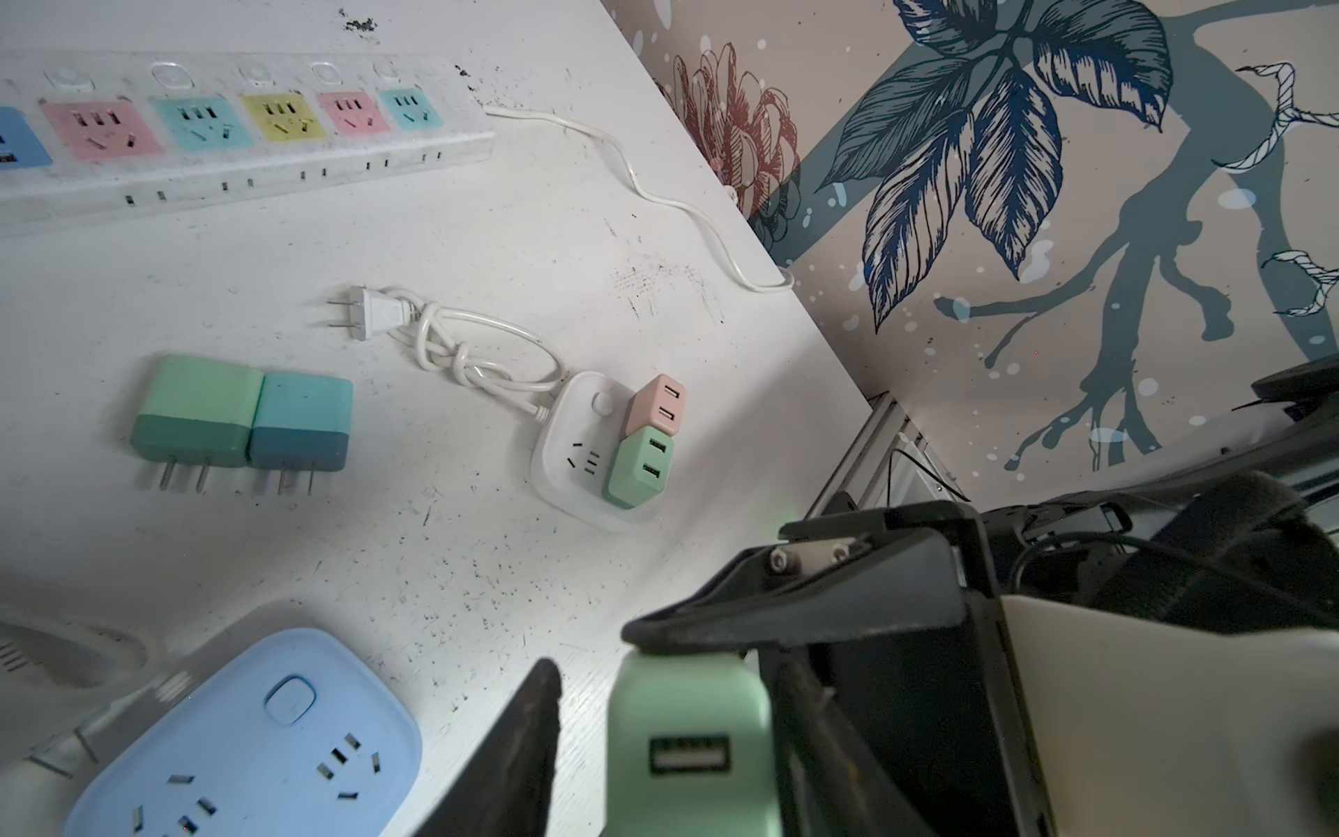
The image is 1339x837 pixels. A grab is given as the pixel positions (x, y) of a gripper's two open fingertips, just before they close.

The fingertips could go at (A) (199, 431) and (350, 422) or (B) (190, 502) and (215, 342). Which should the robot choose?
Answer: B

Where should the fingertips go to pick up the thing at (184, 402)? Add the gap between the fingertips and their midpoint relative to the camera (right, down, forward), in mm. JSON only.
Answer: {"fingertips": [[245, 488], [273, 365]], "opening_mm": 67, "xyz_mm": [-223, 9, 257]}

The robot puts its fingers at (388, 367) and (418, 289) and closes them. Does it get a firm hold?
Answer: Yes

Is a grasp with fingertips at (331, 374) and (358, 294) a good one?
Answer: No

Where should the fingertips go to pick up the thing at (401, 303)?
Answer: [[432, 382], [452, 332]]

